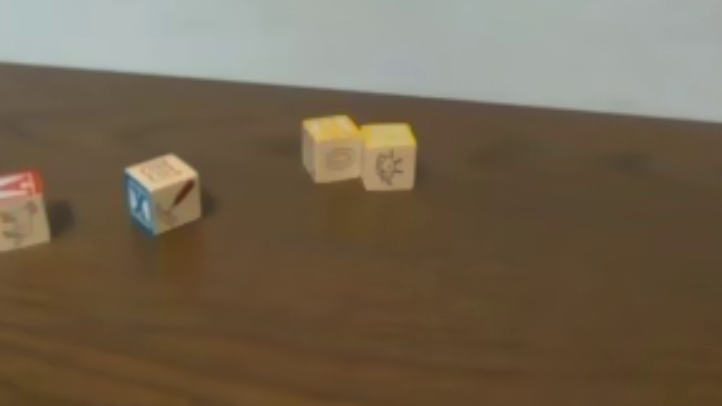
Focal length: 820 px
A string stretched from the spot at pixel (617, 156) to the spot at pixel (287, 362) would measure 29 centimetres.
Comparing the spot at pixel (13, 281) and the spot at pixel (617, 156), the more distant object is the spot at pixel (617, 156).
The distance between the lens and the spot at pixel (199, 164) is 50 centimetres.
